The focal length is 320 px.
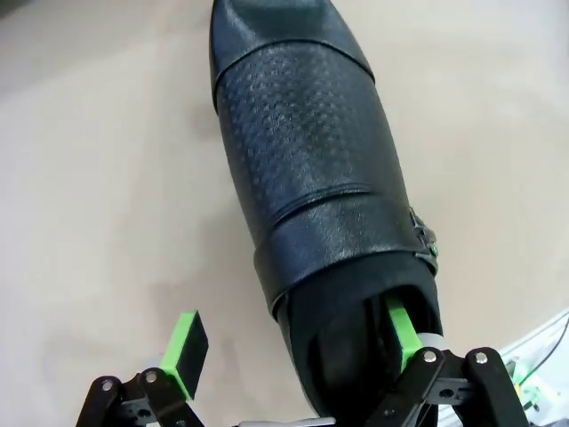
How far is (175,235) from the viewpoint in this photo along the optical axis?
18.3 centimetres

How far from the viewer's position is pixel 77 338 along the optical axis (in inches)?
7.33

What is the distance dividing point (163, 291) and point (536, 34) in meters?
0.37

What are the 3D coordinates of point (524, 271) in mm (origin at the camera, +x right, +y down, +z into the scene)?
(213, 47, 230)

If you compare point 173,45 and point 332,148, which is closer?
point 332,148

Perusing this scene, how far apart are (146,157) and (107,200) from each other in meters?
0.04

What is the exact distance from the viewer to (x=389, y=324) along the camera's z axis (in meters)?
0.11

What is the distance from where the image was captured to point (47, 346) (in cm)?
18.4

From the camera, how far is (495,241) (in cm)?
21.8

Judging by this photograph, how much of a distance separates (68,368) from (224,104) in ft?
0.73

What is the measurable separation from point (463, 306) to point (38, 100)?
340mm

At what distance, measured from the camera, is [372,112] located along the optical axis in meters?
0.14

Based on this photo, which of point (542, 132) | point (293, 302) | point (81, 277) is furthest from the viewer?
point (542, 132)

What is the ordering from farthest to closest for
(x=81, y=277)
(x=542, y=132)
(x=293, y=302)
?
1. (x=542, y=132)
2. (x=81, y=277)
3. (x=293, y=302)

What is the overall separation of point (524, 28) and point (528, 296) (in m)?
0.24

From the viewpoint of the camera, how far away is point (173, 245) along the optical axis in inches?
7.24

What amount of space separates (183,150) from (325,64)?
9.1cm

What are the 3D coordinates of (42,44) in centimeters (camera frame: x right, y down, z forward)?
(-15.8, -11.3, 14.4)

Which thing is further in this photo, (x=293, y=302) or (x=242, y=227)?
(x=242, y=227)

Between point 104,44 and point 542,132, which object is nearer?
point 104,44

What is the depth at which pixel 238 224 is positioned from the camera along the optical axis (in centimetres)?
18.7

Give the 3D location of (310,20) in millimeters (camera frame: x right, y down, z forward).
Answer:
(12, -97, 138)

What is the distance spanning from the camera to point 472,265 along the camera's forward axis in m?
0.22
